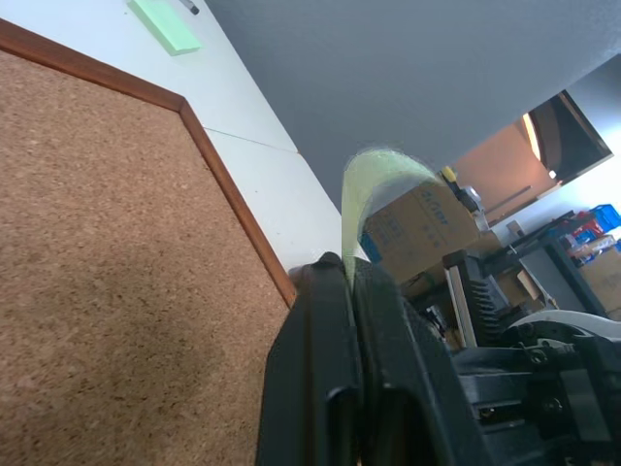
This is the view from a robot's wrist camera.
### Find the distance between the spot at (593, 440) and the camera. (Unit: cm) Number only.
11

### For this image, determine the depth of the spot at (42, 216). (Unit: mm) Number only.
128

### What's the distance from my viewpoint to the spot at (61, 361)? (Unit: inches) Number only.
4

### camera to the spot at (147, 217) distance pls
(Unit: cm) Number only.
17

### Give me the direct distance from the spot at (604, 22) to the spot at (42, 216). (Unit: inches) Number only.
30

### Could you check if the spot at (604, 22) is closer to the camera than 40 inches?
yes

